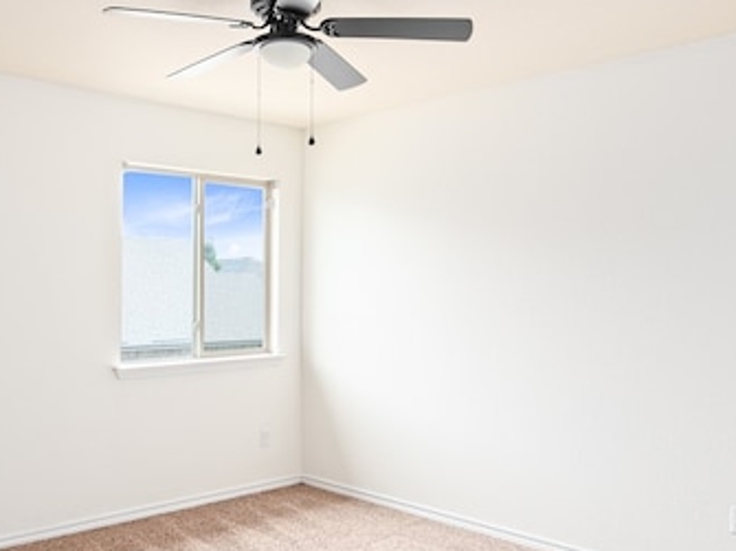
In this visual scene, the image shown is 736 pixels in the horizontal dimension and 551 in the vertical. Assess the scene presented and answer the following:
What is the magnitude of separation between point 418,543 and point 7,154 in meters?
2.89

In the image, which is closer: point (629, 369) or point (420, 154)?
point (629, 369)

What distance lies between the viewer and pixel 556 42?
3554 mm

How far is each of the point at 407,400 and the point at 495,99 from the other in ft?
5.82

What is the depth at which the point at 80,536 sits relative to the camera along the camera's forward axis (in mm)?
3909

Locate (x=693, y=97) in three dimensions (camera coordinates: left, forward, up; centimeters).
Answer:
(-138, 364, 77)

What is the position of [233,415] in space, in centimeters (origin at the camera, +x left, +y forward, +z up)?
(85, 483, -88)

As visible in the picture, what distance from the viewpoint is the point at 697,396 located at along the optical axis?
144 inches

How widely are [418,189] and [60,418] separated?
7.83 ft

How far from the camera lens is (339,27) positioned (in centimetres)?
263

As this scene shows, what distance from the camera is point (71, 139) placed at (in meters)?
4.02

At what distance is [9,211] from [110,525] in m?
1.78

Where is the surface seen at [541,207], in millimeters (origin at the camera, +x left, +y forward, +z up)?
(-858, 4142, 343)

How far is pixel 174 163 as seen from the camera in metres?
4.53

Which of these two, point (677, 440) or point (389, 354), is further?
point (389, 354)

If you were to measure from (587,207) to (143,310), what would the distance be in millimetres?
2470

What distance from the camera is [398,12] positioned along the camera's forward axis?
10.1 ft

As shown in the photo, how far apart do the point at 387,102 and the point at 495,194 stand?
840 millimetres

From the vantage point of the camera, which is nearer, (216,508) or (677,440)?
(677,440)

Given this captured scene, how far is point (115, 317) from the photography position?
13.8 ft

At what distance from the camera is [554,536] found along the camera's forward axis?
4065 mm
